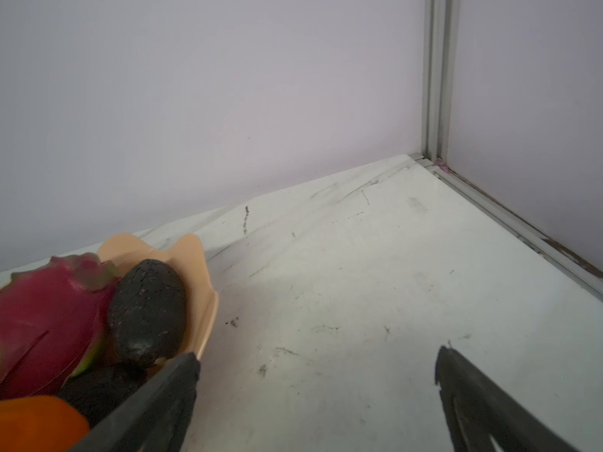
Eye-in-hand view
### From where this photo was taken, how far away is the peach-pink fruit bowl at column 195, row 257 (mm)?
around 236 millimetres

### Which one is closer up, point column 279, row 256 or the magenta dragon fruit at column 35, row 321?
the magenta dragon fruit at column 35, row 321

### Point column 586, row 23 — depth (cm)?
around 20.0 centimetres

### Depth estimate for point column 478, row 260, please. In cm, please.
around 23.1 centimetres

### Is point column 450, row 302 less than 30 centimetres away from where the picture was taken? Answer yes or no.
yes

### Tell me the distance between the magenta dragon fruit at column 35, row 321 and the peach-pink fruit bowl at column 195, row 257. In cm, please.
around 10.5 centimetres

